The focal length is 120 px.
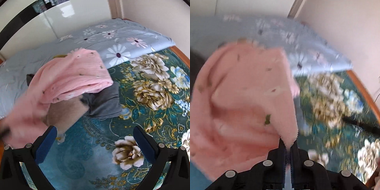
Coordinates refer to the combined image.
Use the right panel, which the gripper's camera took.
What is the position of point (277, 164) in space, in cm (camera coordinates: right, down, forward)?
(-0.5, 4.8, 7.3)

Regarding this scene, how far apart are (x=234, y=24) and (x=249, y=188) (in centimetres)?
91.0

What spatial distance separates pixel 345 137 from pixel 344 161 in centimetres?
13.7

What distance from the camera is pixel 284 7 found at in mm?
1234

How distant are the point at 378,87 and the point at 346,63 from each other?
1.806ft

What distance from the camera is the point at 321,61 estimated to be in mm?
794

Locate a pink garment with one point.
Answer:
(237, 103)

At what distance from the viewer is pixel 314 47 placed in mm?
879

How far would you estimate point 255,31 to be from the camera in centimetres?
70.9

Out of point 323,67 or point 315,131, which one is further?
point 323,67

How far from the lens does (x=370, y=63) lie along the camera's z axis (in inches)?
42.65

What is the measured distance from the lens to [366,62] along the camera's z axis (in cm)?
111.9

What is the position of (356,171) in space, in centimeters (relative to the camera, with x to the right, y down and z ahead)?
(39.8, 41.1, 47.9)

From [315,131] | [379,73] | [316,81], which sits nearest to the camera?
[315,131]

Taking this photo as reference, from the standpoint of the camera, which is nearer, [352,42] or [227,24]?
[227,24]

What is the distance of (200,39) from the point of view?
0.492 metres

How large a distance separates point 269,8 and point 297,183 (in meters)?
1.566

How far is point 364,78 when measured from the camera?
119.4 centimetres
